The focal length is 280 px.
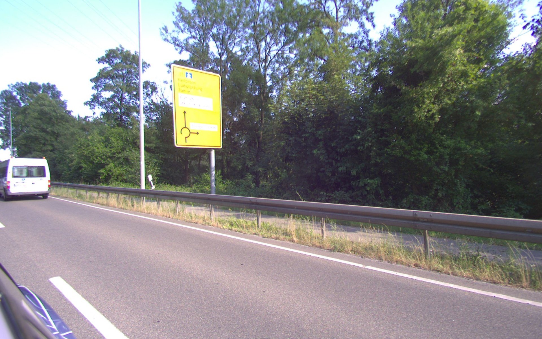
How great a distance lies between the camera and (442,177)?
7927 mm

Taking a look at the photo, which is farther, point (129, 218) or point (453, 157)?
point (129, 218)

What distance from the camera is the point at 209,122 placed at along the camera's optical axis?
12808 millimetres

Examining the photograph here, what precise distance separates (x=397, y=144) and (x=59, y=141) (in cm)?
5180

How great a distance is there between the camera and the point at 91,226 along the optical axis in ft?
26.1

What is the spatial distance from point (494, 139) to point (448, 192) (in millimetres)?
1750

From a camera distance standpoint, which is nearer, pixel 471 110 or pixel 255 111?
pixel 471 110

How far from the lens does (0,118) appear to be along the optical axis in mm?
65210

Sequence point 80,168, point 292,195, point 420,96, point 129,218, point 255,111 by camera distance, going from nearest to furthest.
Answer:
point 420,96, point 129,218, point 292,195, point 255,111, point 80,168

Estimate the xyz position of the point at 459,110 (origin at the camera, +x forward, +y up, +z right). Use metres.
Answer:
(7.64, 1.53, 5.24)

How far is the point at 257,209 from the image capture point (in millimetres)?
7228

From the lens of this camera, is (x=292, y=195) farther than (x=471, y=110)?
Yes

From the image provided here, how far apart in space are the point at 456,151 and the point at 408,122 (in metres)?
1.46

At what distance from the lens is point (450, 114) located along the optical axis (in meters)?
7.57

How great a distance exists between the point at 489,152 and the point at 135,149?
25.9m

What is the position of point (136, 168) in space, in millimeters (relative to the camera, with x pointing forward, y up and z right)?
(25032, -29, -11616)

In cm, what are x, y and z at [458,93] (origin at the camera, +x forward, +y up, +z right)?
(716, 185, 488)

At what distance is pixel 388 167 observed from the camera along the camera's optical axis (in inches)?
336

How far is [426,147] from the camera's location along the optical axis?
776 centimetres

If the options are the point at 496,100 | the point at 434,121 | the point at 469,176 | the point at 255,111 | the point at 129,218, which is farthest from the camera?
the point at 255,111

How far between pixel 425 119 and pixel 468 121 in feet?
3.92

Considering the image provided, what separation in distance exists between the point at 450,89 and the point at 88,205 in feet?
49.2

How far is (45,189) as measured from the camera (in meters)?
14.0
